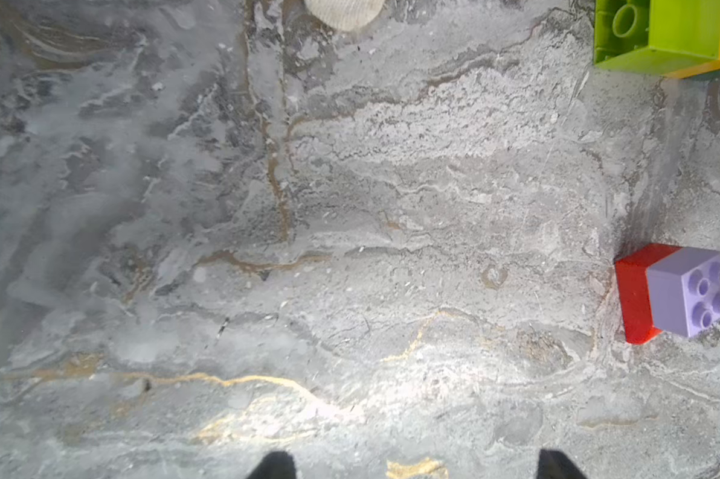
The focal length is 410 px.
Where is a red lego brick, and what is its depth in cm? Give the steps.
Location: (630, 267)
Edges: (626, 341), (649, 244)
Apparent size = sqrt((649 - 626)**2 + (341 - 244)**2) = 100 px
Physical size ~ 5.3 cm
Distance = focal length * physical size / apparent size = 410 * 5.3 / 100 = 21.7 cm
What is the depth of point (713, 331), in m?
0.267
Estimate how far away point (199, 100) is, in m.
0.137
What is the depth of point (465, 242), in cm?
18.4
